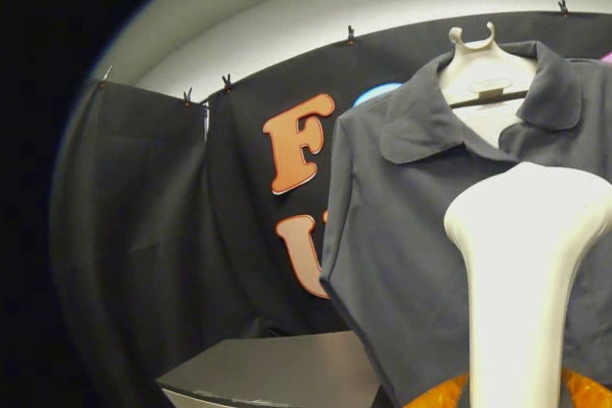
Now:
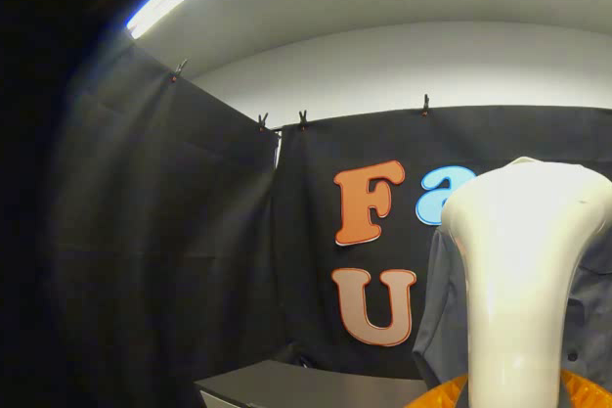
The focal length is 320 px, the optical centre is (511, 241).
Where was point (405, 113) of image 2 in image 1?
[329, 47]
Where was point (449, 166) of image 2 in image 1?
[381, 85]
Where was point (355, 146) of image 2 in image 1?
[280, 92]
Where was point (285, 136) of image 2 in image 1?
[212, 104]
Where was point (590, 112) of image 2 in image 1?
[530, 15]
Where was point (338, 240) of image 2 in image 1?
[275, 189]
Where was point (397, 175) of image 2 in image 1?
[326, 107]
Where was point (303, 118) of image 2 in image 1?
[227, 82]
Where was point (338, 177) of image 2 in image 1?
[267, 126]
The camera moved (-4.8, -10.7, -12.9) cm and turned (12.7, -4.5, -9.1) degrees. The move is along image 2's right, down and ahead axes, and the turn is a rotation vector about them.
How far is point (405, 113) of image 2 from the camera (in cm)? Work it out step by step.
In image 1: (329, 47)
Lens distortion: too large to triangulate
Estimated depth ≈ 118.8 cm
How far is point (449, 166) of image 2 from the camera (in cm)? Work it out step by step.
In image 1: (381, 85)
Lens distortion: too large to triangulate
Estimated depth ≈ 115.7 cm
